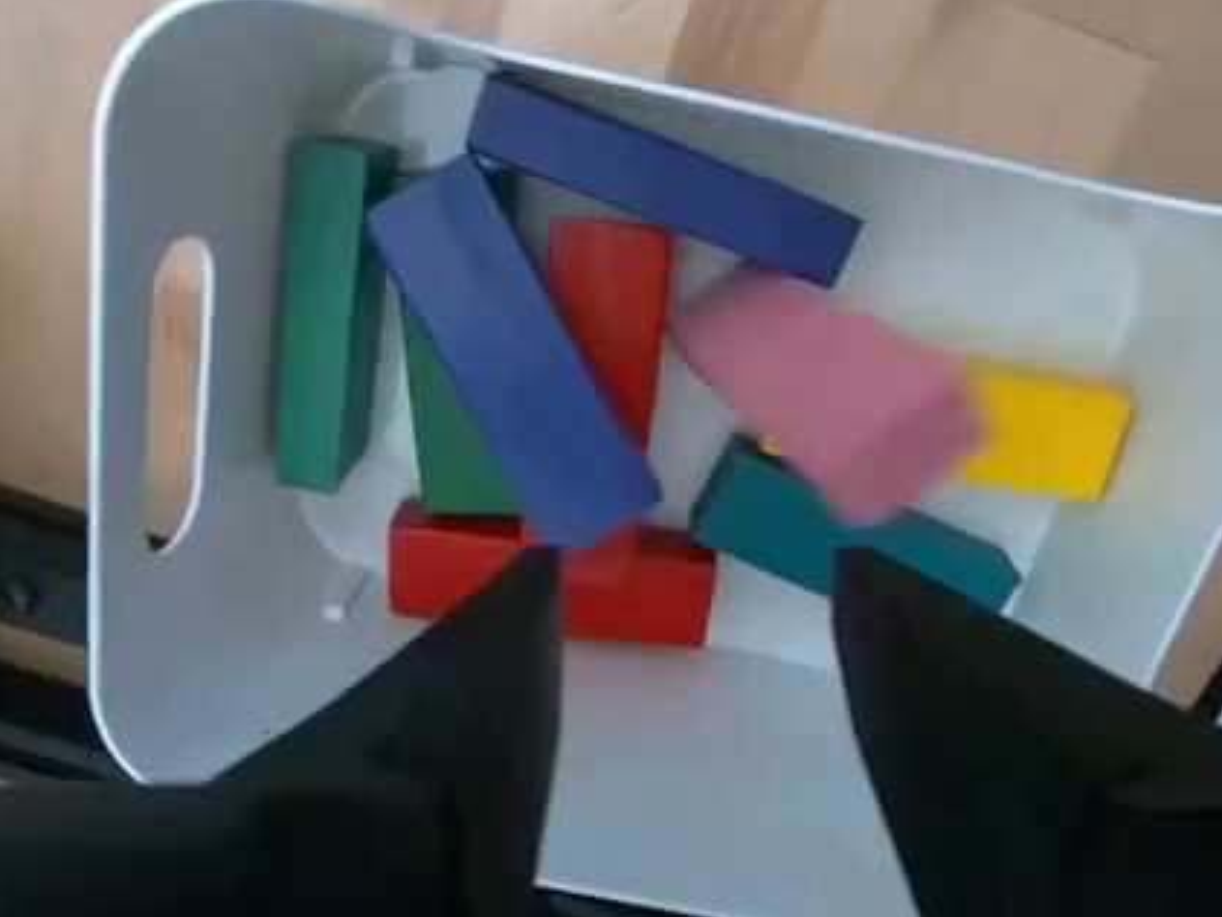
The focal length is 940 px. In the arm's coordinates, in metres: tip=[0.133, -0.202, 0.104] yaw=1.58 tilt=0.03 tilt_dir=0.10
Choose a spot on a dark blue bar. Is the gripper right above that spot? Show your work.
Dark blue bar: pixel (573, 462)
Going straight down, the gripper lands at: (652, 360)
Error right in the image ≈ -0.016 m
Error up in the image ≈ -0.016 m
Image right, in the arm's axes = (cos(yaw), sin(yaw)) = (cos(1.58), sin(1.58)) = (-0.009, 1.000)
Image up, in the arm's axes = (-sin(yaw), cos(yaw)) = (-1.000, -0.009)
Move = error right × image right + error up × image up = -0.016 × (-0.009, 1.000) + (-0.016) × (-1.000, -0.009) = (0.016, -0.016) m
New position = tip + move = (0.133, -0.202) + (0.016, -0.016) = (0.149, -0.218) m
Distance to move = √(0.016² + (-0.016)²) = 0.023 m
Lined up (within 0.02 m)? 0.023 ≥ 0.02, so no
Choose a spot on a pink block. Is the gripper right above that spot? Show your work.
Pink block: pixel (811, 358)
Going straight down, the gripper lands at: (652, 360)
Error right in the image ≈ 0.027 m
Error up in the image ≈ 0.008 m
Image right, in the arm's axes = (cos(yaw), sin(yaw)) = (cos(1.58), sin(1.58)) = (-0.009, 1.000)
Image up, in the arm's axes = (-sin(yaw), cos(yaw)) = (-1.000, -0.009)
Move = error right × image right + error up × image up = 0.027 × (-0.009, 1.000) + 0.008 × (-1.000, -0.009) = (-0.008, 0.027) m
New position = tip + move = (0.133, -0.202) + (-0.008, 0.027) = (0.125, -0.175) m
Distance to move = √((-0.008)² + 0.027²) = 0.028 m
Lined up (within 0.02 m)? 0.028 ≥ 0.02, so no
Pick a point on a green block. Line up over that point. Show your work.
Green block: pixel (341, 169)
Going straight down, the gripper lands at: (652, 360)
Error right in the image ≈ -0.061 m
Error up in the image ≈ 0.039 m
Image right, in the arm's axes = (cos(yaw), sin(yaw)) = (cos(1.58), sin(1.58)) = (-0.009, 1.000)
Image up, in the arm's axes = (-sin(yaw), cos(yaw)) = (-1.000, -0.009)
Move = error right × image right + error up × image up = -0.061 × (-0.009, 1.000) + 0.039 × (-1.000, -0.009) = (-0.038, -0.061) m
New position = tip + move = (0.133, -0.202) + (-0.038, -0.061) = (0.095, -0.263) m
Distance to move = √((-0.038)² + (-0.061)²) = 0.072 m
Lined up already (within 0.02 m)? 0.072 ≥ 0.02, so no
